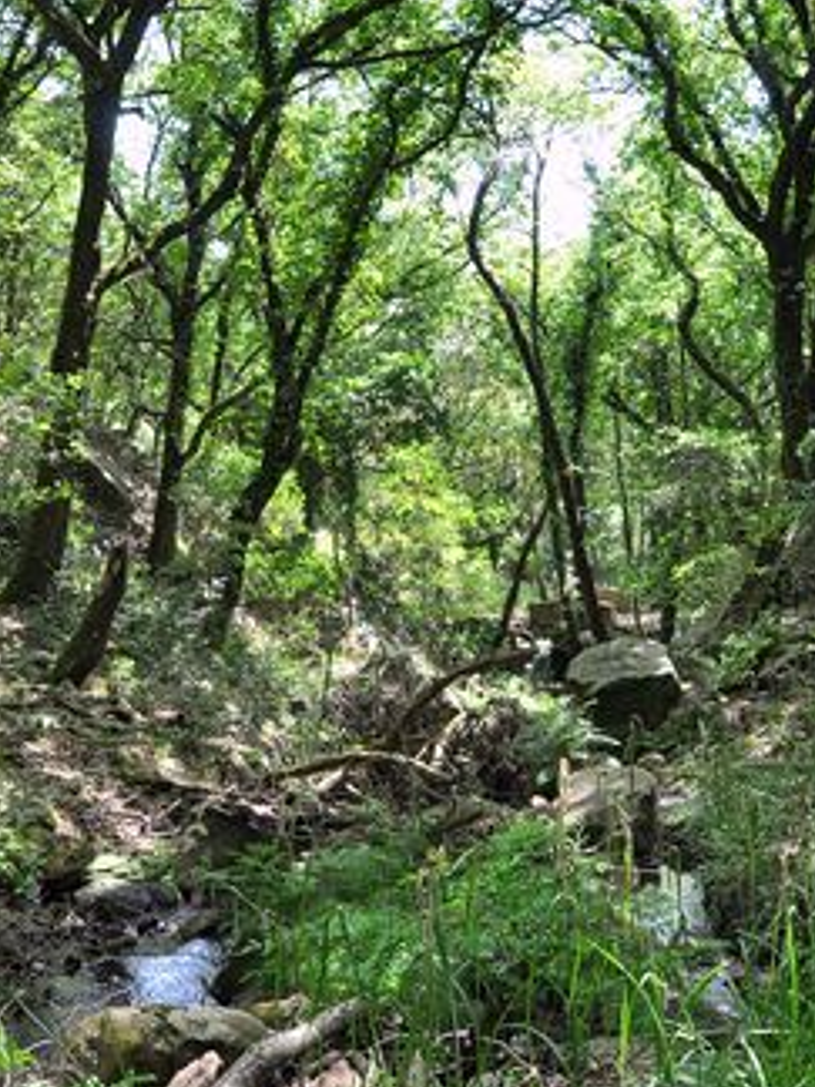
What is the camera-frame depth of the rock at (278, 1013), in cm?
542.6
